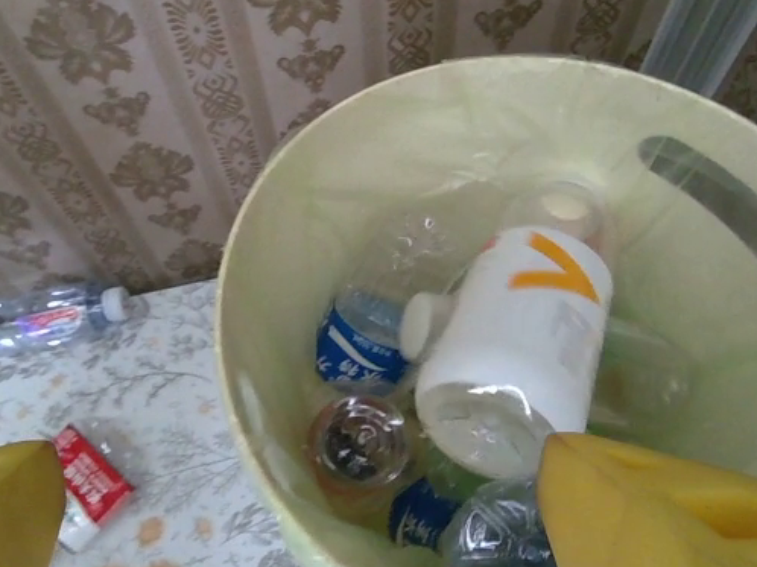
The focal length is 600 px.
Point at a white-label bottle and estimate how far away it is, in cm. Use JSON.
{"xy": [506, 377], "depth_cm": 24.3}
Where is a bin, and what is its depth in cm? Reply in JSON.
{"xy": [681, 167], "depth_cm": 28.5}
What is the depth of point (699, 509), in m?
0.07
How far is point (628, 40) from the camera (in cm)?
45.2
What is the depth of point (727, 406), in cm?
26.9
